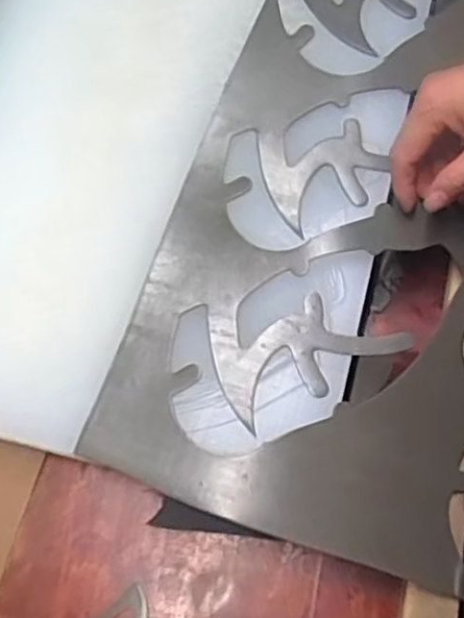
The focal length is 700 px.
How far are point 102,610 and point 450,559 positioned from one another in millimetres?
218

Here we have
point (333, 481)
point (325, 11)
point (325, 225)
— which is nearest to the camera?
point (333, 481)

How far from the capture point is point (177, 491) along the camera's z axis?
1.400ft

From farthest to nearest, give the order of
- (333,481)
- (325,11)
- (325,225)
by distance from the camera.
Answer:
(325,11)
(325,225)
(333,481)

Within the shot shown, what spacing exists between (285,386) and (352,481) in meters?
0.07

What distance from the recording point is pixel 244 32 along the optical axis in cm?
53.1

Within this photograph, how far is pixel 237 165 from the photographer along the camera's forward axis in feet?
1.62

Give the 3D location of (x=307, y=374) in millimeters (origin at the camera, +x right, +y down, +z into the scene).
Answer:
(49, 41, 449)

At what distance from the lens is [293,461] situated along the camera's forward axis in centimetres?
43.0

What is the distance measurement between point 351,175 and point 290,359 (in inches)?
5.52

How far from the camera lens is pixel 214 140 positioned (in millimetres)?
500

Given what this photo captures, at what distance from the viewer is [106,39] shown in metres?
0.53

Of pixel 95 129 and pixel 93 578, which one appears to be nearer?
pixel 93 578

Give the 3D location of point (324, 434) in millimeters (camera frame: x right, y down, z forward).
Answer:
(58, 78, 437)

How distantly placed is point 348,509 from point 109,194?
268mm

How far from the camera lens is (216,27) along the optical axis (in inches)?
21.05

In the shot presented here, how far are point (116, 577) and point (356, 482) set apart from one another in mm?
164

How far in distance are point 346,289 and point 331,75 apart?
17.0 centimetres

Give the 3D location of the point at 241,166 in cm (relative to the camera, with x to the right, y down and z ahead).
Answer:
(0.8, -10.0, 49.3)

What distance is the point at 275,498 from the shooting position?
424 mm

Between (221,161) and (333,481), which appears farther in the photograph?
(221,161)

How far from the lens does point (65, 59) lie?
51.6cm

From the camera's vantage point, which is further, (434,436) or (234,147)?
(234,147)
